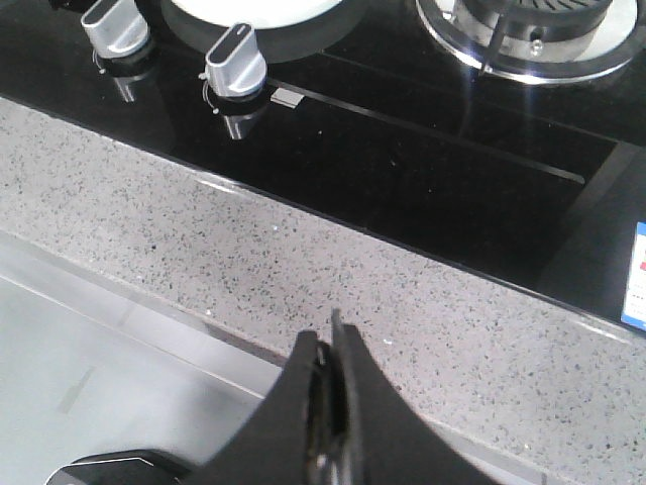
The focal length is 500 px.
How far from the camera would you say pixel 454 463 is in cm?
6.4

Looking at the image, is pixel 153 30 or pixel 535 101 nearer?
pixel 535 101

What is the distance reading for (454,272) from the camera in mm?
291

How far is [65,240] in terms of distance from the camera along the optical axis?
304 millimetres

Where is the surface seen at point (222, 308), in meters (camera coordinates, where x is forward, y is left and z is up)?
(0.283, 0.055, -0.044)

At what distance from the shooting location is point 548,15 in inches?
13.39

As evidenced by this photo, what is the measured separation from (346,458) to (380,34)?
35.4 centimetres

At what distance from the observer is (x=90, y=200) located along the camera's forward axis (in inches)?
12.45

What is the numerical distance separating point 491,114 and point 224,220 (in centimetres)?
19.2

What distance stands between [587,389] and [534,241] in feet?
0.275

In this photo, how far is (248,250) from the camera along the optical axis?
29.9 cm

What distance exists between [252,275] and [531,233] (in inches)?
6.55

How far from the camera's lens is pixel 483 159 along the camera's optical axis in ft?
1.056

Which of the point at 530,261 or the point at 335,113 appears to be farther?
the point at 335,113

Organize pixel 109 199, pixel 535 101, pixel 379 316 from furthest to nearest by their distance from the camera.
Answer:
pixel 535 101 → pixel 109 199 → pixel 379 316

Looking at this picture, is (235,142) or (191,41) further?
(191,41)

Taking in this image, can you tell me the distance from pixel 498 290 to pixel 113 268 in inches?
8.83

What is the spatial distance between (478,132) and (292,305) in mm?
170

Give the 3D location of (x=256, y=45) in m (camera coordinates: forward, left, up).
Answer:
(0.338, 0.043, 0.125)

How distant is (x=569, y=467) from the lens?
241 millimetres

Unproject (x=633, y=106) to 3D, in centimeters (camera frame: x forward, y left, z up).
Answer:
(34.0, -21.3, 8.4)

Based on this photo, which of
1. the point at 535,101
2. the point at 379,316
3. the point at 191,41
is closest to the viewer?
the point at 379,316

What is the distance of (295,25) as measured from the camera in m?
0.382
